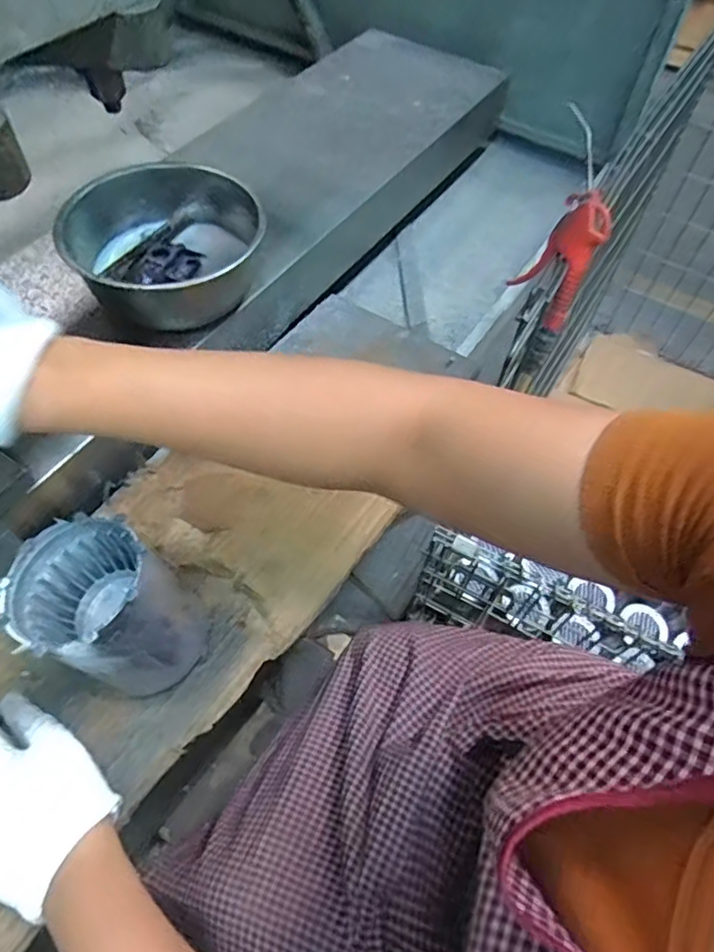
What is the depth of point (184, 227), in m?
0.563
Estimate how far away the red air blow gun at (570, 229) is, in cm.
64.4
